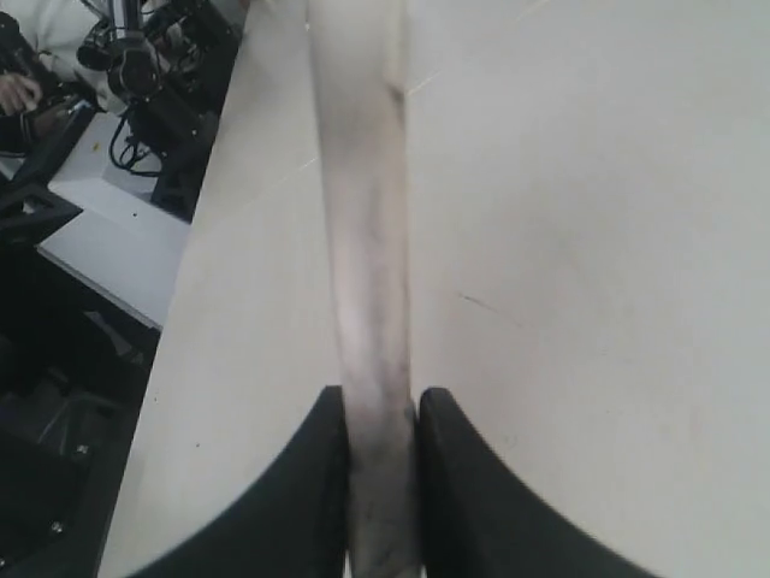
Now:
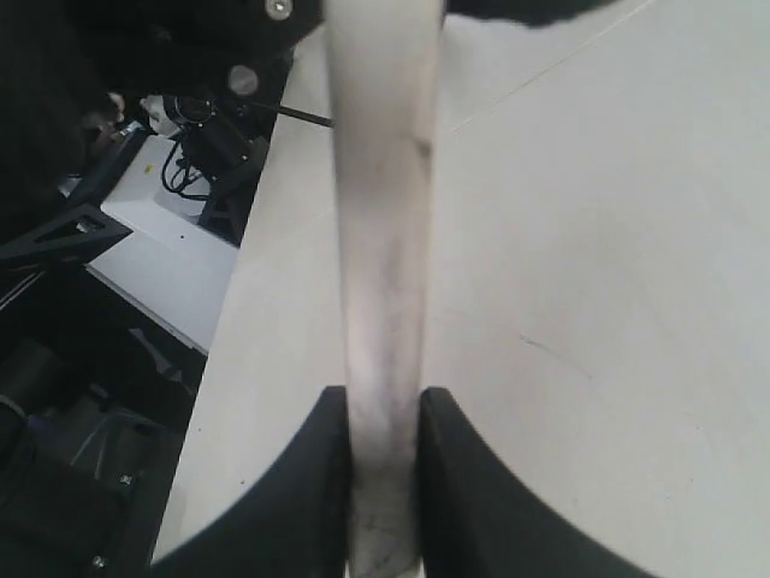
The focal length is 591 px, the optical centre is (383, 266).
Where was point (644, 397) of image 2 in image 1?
[564, 341]
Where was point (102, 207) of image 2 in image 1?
[50, 187]
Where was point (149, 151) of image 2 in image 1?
[97, 128]
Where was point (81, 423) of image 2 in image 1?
[40, 409]
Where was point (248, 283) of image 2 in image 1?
[201, 257]
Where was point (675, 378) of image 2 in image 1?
[592, 322]
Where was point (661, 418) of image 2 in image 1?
[578, 358]
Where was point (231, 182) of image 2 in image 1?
[182, 158]
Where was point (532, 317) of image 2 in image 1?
[468, 274]
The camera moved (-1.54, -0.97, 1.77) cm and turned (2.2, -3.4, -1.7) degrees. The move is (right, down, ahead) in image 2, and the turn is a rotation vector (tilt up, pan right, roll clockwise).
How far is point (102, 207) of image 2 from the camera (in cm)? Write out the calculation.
Match in image 1: (50, 187)
Lens distortion: small
Without the rotation = (50, 187) rotated by (-2.2, 3.4, 1.7) degrees = (98, 203)
Parallax in x = 98 - 102 = -4 px, too small to triangulate
Depth by eye ~ 123.3 cm
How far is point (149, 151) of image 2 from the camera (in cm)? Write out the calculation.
Match in image 1: (97, 128)
Lens distortion: small
Without the rotation = (97, 128) rotated by (-2.2, 3.4, 1.7) degrees = (145, 147)
Parallax in x = 145 - 149 = -4 px, too small to triangulate
Depth by eye ~ 140.7 cm
